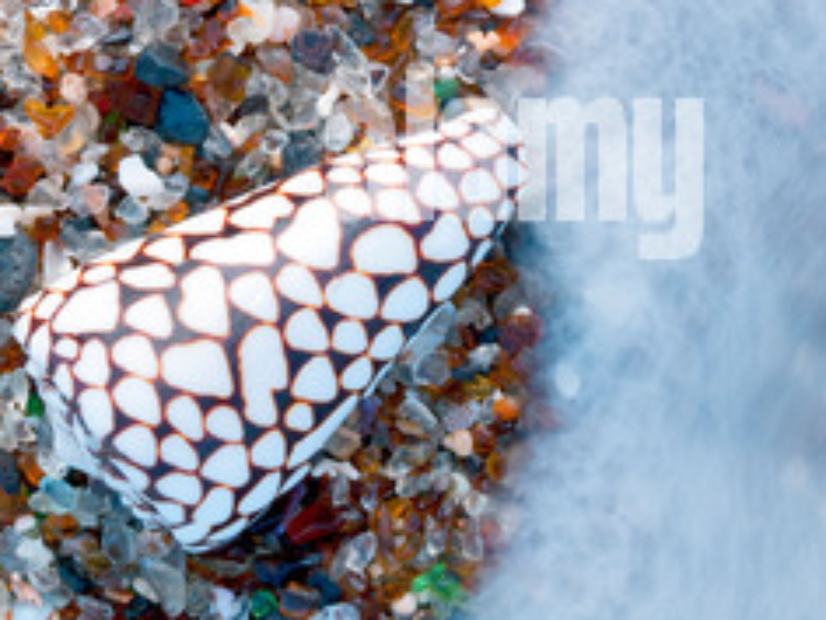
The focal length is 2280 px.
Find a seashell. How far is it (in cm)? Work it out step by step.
Pixel: (260, 324)
Endpoints: (61, 457), (519, 141)
Size in pixels = √((519 - 61)² + (457 - 141)²) = 556 px
True size ≈ 6.5 cm
Depth = focal length · true size / size in pixels = 2280 · 6.5 / 556 = 26.7 cm
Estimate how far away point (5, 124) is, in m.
0.283
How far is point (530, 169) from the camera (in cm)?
28.5
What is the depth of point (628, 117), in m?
0.287
